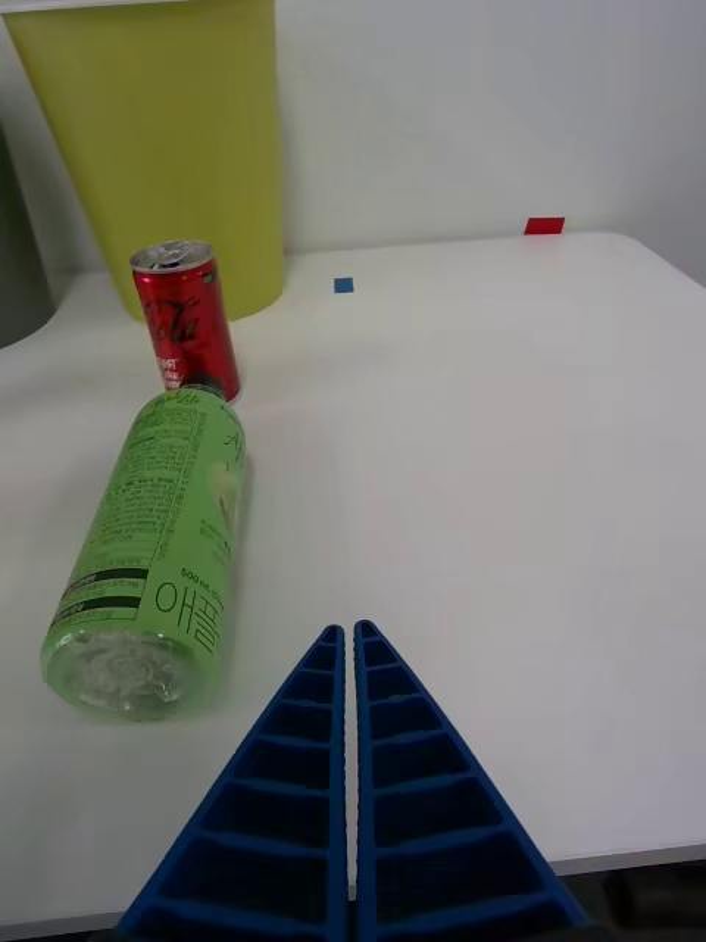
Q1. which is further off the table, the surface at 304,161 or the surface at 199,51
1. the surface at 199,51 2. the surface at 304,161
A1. 1

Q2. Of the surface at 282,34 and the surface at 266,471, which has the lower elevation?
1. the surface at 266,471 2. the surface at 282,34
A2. 1

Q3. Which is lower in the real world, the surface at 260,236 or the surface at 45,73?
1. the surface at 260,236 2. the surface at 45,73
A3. 1

